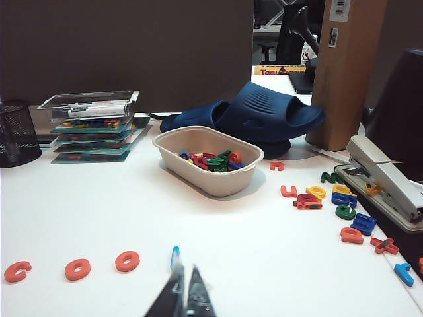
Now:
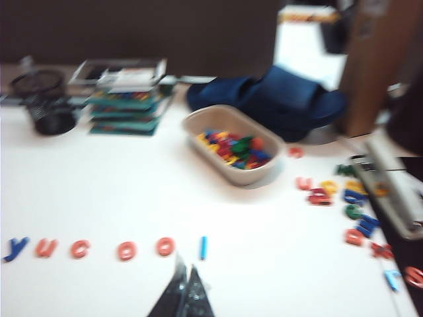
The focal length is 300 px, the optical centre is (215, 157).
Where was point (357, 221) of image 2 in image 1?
[352, 220]
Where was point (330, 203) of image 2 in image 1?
[320, 206]
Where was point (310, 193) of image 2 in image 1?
[297, 199]
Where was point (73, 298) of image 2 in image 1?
out of view
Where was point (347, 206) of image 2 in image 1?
[338, 207]
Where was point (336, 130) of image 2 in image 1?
[315, 146]
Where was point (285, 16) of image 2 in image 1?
[256, 71]
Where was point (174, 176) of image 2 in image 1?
[145, 193]
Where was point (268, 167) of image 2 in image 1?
[248, 170]
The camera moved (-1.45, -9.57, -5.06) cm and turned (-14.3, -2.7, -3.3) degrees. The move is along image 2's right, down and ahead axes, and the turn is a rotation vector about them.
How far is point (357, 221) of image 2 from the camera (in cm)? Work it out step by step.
In image 1: (352, 220)
Lens distortion: small
Without the rotation = (352, 220) rotated by (14.3, 2.7, 3.3) degrees = (364, 153)
Shift in y = 153 - 221 = -68 px
Pixels from centre = 153 - 157 = -4 px
Depth = (focal length * move down - pixels from centre * move ahead) / shift = (300 * (-9.57) - (-4) * (-5.06)) / (-68) = (-2871 - 20.24) / (-68) = -2891.24 / (-68) = 42.5 cm
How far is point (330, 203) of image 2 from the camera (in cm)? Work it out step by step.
In image 1: (320, 206)
Lens distortion: small
Without the rotation = (320, 206) rotated by (14.3, 2.7, 3.3) degrees = (334, 137)
Shift in y = 137 - 203 = -66 px
Pixels from centre = 137 - 157 = -20 px
Depth = (focal length * move down - pixels from centre * move ahead) / shift = (300 * (-9.57) - (-20) * (-5.06)) / (-66) = (-2871 - 101.2) / (-66) = -2972.2 / (-66) = 45.0 cm
